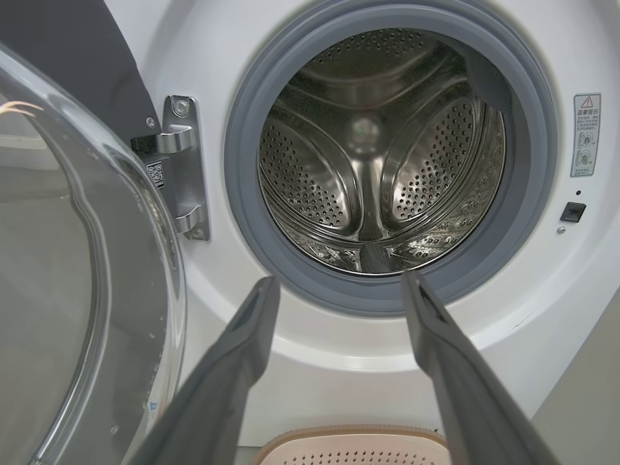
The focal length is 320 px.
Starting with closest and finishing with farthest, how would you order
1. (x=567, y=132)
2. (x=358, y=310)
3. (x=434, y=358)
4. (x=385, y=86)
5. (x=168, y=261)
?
(x=434, y=358) < (x=168, y=261) < (x=567, y=132) < (x=358, y=310) < (x=385, y=86)

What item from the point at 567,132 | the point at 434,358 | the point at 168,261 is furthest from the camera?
the point at 567,132

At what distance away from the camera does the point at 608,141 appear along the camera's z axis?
0.844 feet

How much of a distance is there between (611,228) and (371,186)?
1.318 ft

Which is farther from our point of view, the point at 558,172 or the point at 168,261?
the point at 558,172

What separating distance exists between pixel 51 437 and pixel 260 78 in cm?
28.1

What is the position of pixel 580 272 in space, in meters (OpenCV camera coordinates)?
(0.294, 0.045, 0.307)

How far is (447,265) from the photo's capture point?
0.375 m

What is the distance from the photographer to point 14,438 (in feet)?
0.594

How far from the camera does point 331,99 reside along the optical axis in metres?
0.551

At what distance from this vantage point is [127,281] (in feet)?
0.771

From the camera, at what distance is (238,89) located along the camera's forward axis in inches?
10.57

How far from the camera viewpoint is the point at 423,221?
641mm

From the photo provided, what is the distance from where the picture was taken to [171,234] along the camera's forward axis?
158 mm

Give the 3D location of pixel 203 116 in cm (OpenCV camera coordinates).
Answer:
(-9.0, -9.9, 27.9)

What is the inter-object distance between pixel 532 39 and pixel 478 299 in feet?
0.882

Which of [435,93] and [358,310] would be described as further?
[435,93]

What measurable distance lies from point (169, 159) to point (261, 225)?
0.340ft

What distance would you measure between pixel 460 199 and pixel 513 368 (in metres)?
0.328

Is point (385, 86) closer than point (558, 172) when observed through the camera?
No

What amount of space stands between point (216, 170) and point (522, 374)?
445mm

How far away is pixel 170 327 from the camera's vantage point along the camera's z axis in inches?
6.82

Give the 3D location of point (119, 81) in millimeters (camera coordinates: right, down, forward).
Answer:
(-117, -93, 202)
